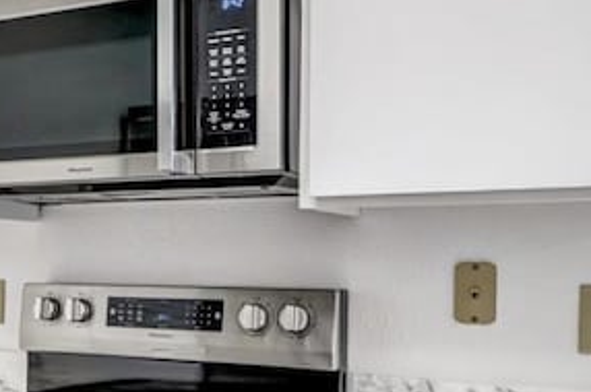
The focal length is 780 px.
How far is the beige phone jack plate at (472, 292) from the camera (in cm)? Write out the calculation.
Endpoints: (475, 260), (475, 325)
True size ~ 11.9 cm
Size in pixels = 325 - 260 = 65 px
Depth = focal length * true size / size in pixels = 780 * 11.9 / 65 = 142.8 cm
